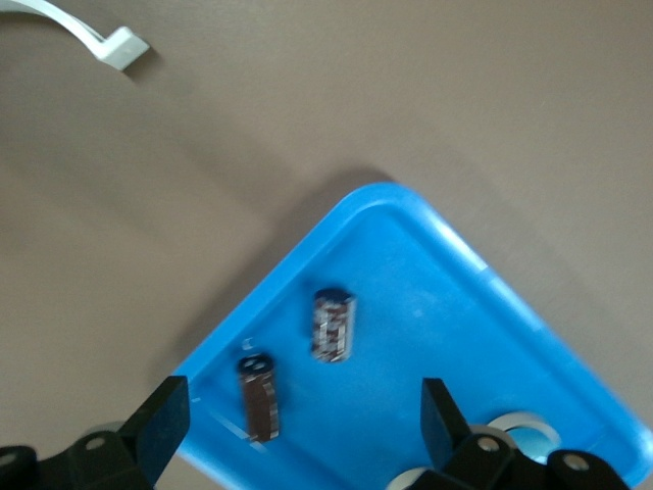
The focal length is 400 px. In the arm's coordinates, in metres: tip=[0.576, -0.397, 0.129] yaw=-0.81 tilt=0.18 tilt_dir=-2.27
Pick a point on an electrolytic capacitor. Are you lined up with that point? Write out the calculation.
Electrolytic capacitor: pixel (334, 306)
Spot straight below the gripper: (311, 286)
Offset right in the picture ≈ 0.016 m
Offset up in the picture ≈ -0.005 m
Picture right, in the arm's axes = (cos(yaw), sin(yaw)) = (cos(-0.81), sin(-0.81)) = (0.689, -0.724)
Picture up, in the arm's axes = (-sin(yaw), cos(yaw)) = (0.724, 0.689)
Move = offset right × picture right + offset up × picture up = 0.016 × (0.689, -0.724) + (-0.005) × (0.724, 0.689) = (0.007, -0.015) m
New position = tip + move = (0.576, -0.397) + (0.007, -0.015) = (0.583, -0.412) m
Distance to move = √(0.007² + (-0.015)²) = 0.017 m
Lined up (within 0.02 m)? 0.017 < 0.02, so yes
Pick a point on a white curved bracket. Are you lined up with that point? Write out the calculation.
White curved bracket: pixel (123, 46)
Spot straight below the gripper: (311, 286)
Offset right in the picture ≈ -0.104 m
Offset up in the picture ≈ 0.160 m
Picture right, in the arm's axes = (cos(yaw), sin(yaw)) = (cos(-0.81), sin(-0.81)) = (0.689, -0.724)
Picture up, in the arm's axes = (-sin(yaw), cos(yaw)) = (0.724, 0.689)
Move = offset right × picture right + offset up × picture up = -0.104 × (0.689, -0.724) + 0.160 × (0.724, 0.689) = (0.044, 0.186) m
New position = tip + move = (0.576, -0.397) + (0.044, 0.186) = (0.620, -0.211) m
Distance to move = √(0.044² + 0.186²) = 0.191 m
Lined up (within 0.02 m)? 0.191 ≥ 0.02, so no
